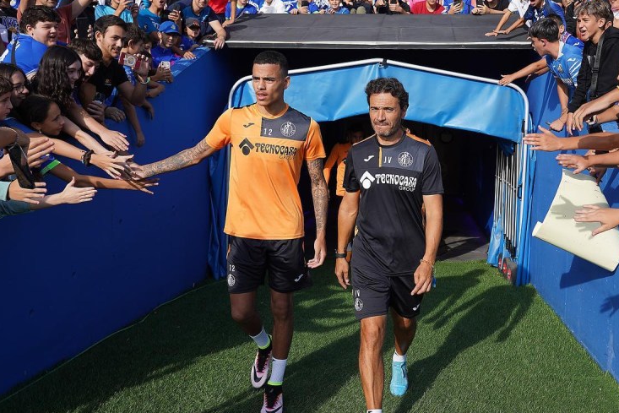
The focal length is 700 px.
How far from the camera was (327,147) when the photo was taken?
13678 mm

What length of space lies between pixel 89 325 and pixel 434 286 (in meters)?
3.63

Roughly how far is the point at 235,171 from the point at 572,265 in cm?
333

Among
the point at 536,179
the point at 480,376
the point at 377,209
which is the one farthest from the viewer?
the point at 536,179

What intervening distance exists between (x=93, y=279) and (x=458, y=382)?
3.10m

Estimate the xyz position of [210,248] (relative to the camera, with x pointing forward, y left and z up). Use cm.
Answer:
(860, 121, -52)

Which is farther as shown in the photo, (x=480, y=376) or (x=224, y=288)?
(x=224, y=288)

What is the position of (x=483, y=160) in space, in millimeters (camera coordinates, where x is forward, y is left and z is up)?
(11889, -2991, 784)

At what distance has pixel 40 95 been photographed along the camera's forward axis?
191 inches

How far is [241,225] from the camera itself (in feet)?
15.2

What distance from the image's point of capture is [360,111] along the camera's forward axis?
27.1 ft

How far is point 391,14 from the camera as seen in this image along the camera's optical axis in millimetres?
10194

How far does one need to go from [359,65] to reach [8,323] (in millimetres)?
4852

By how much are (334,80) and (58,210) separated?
390 cm

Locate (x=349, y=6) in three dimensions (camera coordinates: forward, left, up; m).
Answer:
(12.84, -0.73, 3.68)

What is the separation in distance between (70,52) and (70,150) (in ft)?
2.38

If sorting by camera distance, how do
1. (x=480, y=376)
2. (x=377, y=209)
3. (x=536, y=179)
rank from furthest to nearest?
(x=536, y=179) > (x=480, y=376) > (x=377, y=209)

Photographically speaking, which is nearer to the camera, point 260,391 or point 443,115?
point 260,391

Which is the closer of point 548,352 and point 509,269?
point 548,352

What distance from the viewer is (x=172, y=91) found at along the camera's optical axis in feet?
25.2

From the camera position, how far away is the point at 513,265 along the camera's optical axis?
8.01 metres

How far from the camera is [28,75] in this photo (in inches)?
210

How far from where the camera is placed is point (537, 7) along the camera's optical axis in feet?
26.1
